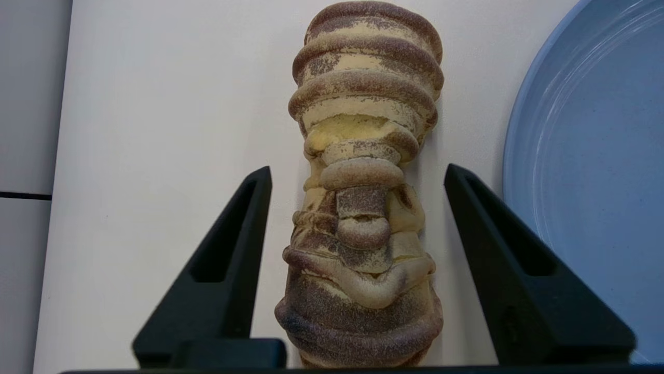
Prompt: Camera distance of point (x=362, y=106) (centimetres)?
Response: 9.9

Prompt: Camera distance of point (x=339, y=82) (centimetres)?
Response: 9.9

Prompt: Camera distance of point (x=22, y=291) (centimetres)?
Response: 19.0

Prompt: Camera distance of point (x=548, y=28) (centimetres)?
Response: 15.5

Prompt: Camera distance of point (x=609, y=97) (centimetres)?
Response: 13.9

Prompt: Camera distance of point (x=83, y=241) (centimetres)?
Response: 20.1

